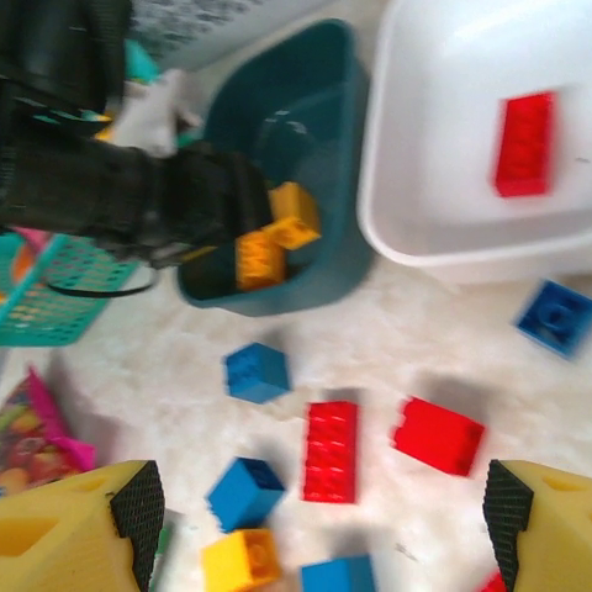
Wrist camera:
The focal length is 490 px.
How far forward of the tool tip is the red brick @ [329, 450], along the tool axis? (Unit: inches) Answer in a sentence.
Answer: Measured along the approach axis, the fingertips are short of the red brick @ [329, 450] by 6.7 in.
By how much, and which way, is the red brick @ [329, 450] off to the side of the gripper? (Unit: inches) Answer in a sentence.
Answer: Compared with the fingertips, the red brick @ [329, 450] sits off to the side by 0.2 in right.
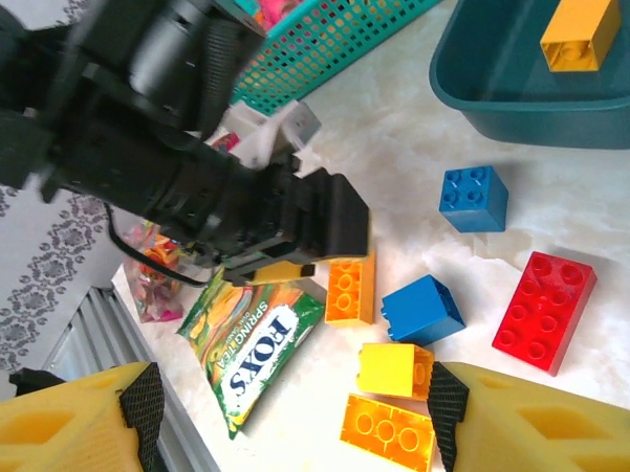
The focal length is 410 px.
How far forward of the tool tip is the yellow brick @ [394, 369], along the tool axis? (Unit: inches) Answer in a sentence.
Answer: Measured along the approach axis, the fingertips are short of the yellow brick @ [394, 369] by 5.0 in.
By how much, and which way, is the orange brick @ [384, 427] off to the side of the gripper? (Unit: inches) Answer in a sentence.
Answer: Compared with the fingertips, the orange brick @ [384, 427] sits off to the side by 2.2 in right.
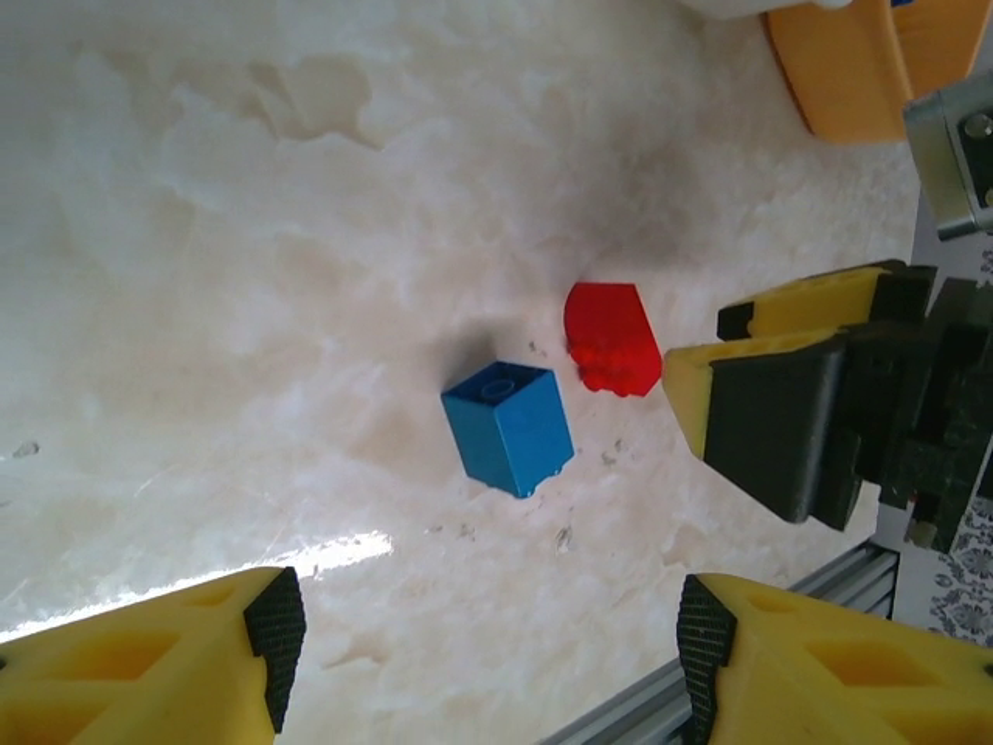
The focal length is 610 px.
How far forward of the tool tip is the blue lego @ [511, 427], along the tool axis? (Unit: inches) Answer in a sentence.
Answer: Measured along the approach axis, the fingertips are short of the blue lego @ [511, 427] by 4.6 in.
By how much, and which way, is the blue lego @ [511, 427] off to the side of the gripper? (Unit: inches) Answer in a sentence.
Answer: Compared with the fingertips, the blue lego @ [511, 427] sits off to the side by 0.3 in right.
